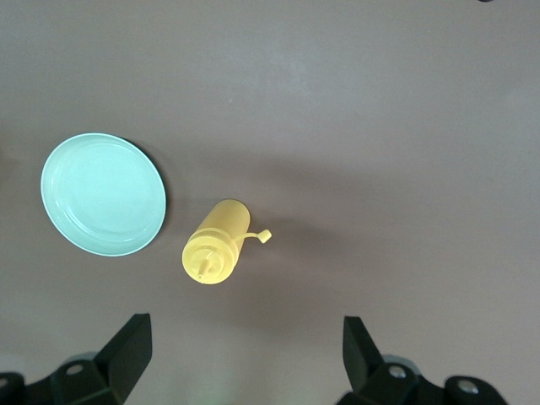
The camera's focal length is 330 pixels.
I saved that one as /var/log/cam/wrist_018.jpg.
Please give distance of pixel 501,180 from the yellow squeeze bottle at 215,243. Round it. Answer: ~44 cm
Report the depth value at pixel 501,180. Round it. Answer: Its depth is about 50 cm.
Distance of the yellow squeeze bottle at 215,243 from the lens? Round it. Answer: It's 37 cm away.
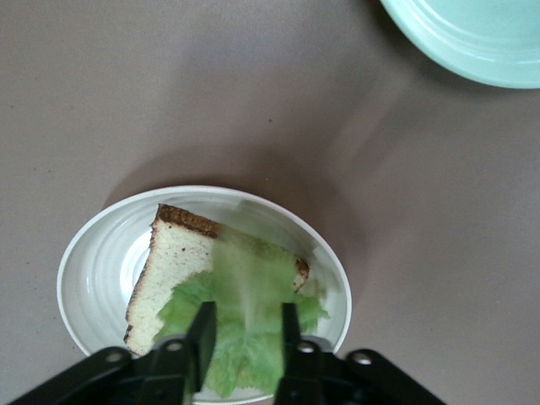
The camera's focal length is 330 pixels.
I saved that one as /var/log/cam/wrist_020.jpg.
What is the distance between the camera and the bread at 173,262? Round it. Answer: Depth: 21 cm.
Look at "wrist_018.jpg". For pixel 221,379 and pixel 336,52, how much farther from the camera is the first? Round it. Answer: By about 17 cm.
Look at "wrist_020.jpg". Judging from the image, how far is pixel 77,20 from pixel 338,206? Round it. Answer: I get 18 cm.
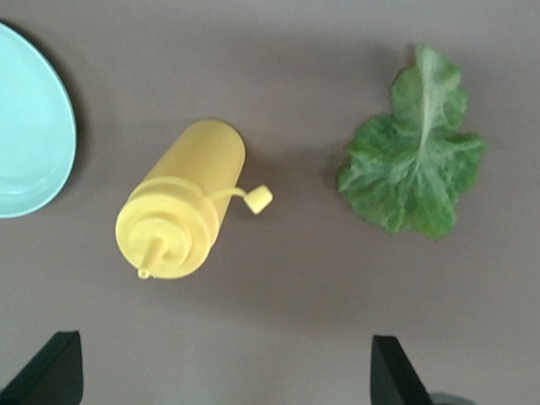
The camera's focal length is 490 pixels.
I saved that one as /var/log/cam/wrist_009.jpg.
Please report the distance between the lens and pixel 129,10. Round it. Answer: 41 cm or so.
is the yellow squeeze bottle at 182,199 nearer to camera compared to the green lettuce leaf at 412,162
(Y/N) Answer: Y
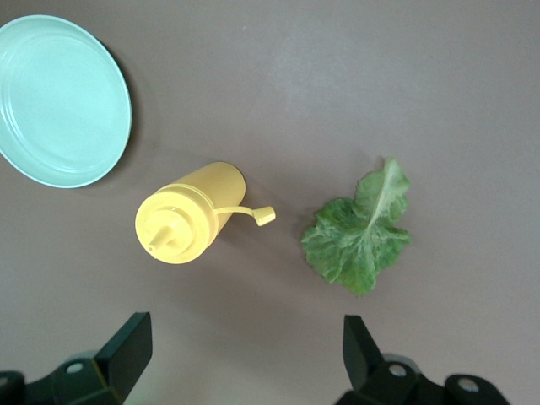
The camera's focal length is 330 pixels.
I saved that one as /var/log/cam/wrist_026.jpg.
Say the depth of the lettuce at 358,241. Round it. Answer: It's 39 cm away.
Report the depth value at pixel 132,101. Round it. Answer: That's 40 cm.
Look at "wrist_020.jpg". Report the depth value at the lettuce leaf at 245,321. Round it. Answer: The depth is 18 cm.
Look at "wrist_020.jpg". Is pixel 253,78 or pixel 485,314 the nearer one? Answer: Pixel 253,78, by the look of it.
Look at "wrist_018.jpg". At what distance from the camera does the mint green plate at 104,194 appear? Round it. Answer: Somewhere near 53 cm.
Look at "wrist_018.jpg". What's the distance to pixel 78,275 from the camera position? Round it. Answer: That's 58 cm.
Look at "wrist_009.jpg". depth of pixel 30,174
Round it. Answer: That's 48 cm.
